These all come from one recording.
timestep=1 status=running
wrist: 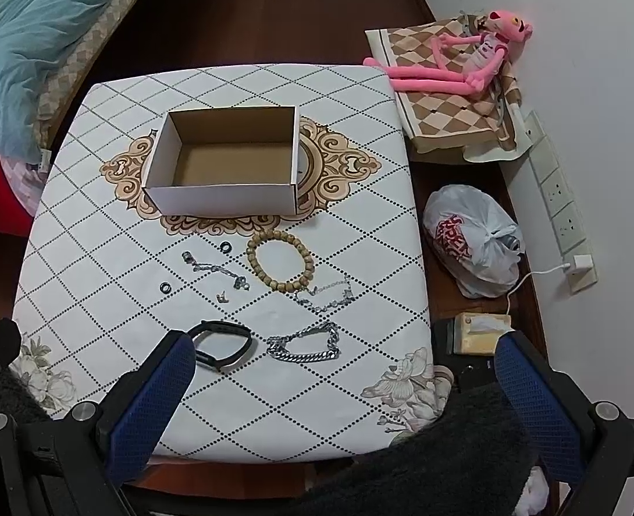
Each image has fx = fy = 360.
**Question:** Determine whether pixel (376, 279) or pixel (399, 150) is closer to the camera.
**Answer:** pixel (376, 279)

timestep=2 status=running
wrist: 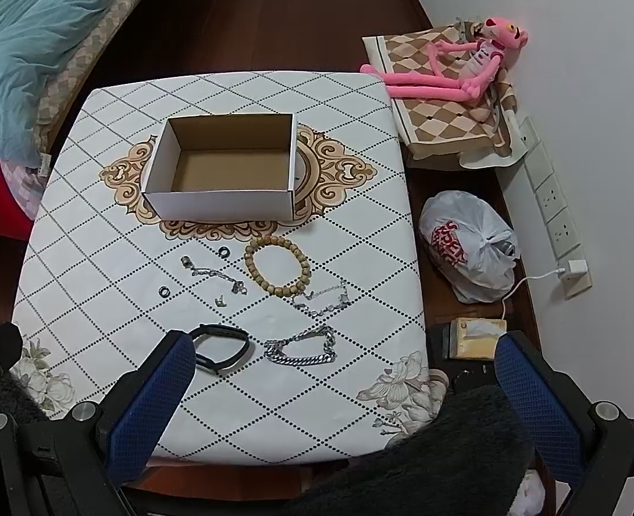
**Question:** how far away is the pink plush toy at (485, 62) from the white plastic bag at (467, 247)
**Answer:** 48.0 centimetres

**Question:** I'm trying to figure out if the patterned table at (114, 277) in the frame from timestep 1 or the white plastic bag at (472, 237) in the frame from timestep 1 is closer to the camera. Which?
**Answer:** the patterned table

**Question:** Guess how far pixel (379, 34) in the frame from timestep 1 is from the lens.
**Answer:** 91.4 centimetres

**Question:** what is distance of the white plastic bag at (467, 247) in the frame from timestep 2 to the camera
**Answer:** 73.1 centimetres

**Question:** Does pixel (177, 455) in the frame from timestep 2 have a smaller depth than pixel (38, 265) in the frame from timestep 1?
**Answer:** yes

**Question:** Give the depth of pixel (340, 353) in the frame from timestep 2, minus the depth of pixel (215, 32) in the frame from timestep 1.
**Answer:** -86.0 centimetres

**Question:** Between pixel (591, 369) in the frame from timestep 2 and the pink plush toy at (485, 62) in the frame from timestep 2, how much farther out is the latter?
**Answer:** 18.4 centimetres

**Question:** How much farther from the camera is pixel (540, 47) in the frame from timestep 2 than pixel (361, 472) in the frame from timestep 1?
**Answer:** 29.5 centimetres

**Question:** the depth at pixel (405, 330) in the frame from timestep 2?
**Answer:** 39.9 centimetres

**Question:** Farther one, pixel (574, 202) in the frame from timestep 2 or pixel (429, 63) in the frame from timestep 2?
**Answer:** pixel (429, 63) in the frame from timestep 2

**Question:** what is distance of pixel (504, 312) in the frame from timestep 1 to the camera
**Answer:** 82.8 centimetres

